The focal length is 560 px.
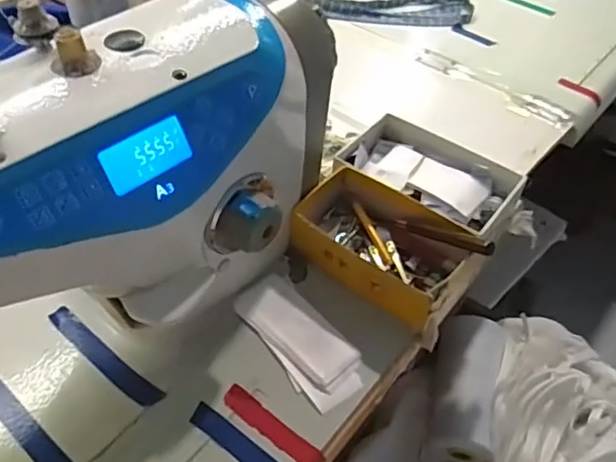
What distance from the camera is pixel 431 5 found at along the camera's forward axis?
89.0 cm

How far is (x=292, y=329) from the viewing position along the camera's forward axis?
455mm

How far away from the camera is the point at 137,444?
1.300 ft

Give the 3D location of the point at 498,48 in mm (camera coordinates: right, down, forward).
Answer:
(280, -269, 826)

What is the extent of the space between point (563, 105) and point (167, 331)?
0.578 metres

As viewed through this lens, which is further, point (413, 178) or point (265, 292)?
point (413, 178)

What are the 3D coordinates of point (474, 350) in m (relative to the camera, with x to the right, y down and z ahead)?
(0.198, 0.142, 0.669)

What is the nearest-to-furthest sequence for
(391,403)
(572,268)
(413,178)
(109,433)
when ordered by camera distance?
(109,433) < (413,178) < (391,403) < (572,268)

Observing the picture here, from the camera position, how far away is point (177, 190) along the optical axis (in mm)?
337

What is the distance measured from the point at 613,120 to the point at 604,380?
842 mm

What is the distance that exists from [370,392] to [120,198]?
0.790 ft

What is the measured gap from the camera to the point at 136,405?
1.369 feet

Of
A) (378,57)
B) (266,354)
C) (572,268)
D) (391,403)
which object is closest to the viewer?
(266,354)

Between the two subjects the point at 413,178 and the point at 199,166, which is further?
the point at 413,178

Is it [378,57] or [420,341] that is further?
[378,57]

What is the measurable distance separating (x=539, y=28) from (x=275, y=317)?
672 millimetres

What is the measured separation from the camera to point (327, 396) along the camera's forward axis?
42.4 cm

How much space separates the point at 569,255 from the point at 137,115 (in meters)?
1.566

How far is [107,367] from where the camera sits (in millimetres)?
436

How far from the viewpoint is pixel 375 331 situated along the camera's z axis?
0.466 meters

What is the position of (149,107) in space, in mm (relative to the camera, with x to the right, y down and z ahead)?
(-89, -69, 316)

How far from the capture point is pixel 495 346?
26.78 inches

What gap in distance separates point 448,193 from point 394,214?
59 millimetres
